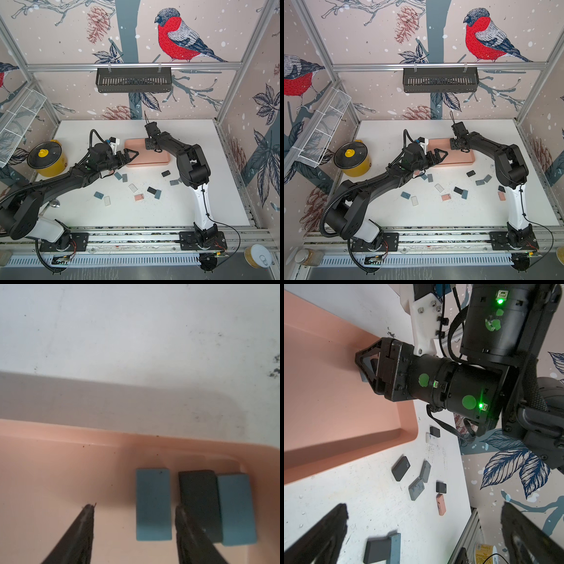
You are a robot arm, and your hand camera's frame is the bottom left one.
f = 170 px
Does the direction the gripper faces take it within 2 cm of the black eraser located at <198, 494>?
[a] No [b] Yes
[a]
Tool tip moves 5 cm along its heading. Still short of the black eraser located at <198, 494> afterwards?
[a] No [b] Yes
[a]
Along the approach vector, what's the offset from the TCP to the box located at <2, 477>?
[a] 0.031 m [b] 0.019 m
[a]
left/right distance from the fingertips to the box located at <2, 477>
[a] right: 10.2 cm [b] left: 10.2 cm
[b]
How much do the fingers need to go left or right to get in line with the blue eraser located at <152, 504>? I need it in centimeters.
Right: 1.2 cm.
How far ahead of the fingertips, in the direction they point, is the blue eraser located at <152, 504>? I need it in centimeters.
1.6 cm.
